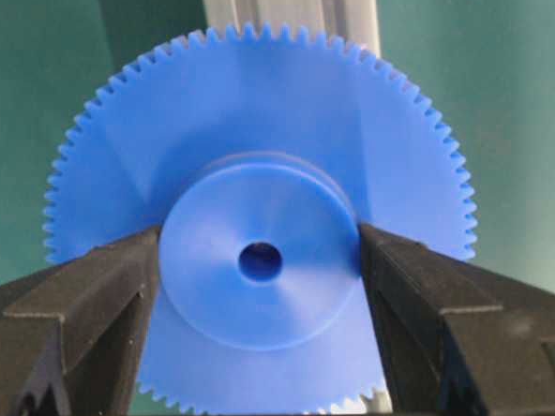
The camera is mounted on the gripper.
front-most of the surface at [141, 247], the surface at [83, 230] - The surface at [141, 247].
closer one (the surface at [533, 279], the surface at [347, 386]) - The surface at [347, 386].
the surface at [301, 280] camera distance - 161 mm.
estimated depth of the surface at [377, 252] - 142 mm.
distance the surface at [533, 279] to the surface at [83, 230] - 204 mm.
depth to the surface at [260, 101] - 161 mm.
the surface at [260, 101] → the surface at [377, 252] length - 52 mm.
